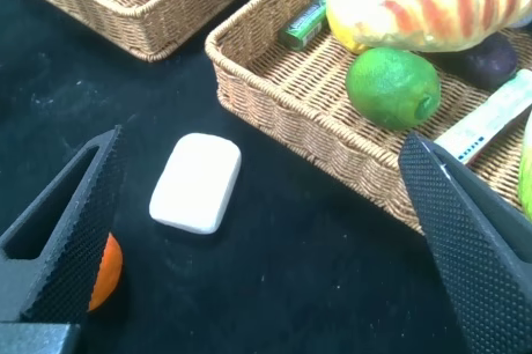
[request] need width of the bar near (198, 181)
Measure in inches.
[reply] 2.5 inches
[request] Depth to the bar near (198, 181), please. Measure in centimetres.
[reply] 31.7 centimetres
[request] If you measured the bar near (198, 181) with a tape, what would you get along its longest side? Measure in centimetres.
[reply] 8.8 centimetres
